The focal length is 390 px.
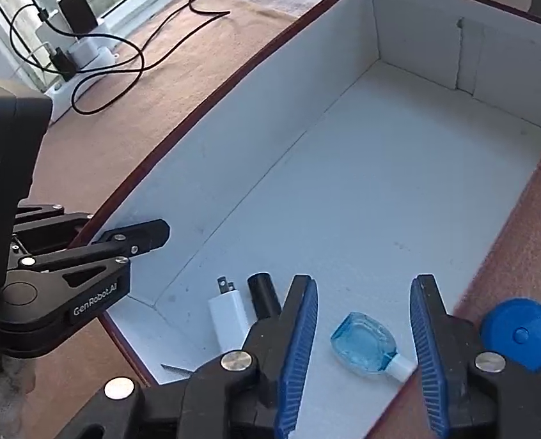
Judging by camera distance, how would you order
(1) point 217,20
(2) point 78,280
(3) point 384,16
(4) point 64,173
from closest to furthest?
(2) point 78,280
(3) point 384,16
(4) point 64,173
(1) point 217,20

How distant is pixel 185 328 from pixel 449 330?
0.758 ft

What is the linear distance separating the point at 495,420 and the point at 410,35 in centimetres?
31.3

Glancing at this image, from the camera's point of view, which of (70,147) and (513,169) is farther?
(70,147)

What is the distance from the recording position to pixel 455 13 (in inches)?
9.36

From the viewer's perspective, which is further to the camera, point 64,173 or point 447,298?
point 64,173

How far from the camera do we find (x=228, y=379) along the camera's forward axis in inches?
3.09

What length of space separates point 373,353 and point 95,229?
18.1cm

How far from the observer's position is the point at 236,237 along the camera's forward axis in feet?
0.998

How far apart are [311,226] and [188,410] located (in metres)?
0.226

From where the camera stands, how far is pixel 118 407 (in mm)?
71

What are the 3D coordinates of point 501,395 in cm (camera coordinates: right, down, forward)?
(4.2, 3.6, 6.2)

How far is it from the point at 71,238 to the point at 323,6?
0.772 ft

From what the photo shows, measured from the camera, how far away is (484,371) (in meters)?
0.069

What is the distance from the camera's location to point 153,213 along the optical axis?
25.3 cm

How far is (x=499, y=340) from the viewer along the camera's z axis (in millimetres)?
198

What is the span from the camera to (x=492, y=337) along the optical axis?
20.0 cm

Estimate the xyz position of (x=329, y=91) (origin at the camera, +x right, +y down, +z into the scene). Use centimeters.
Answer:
(4.8, -10.9, 32.3)

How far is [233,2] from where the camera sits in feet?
1.606

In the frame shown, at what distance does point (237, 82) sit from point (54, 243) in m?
0.156

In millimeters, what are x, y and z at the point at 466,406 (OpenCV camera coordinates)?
(37, 39, 66)

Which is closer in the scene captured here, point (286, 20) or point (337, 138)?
point (337, 138)

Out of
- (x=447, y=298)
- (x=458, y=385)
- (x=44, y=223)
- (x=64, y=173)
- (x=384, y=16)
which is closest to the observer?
(x=458, y=385)
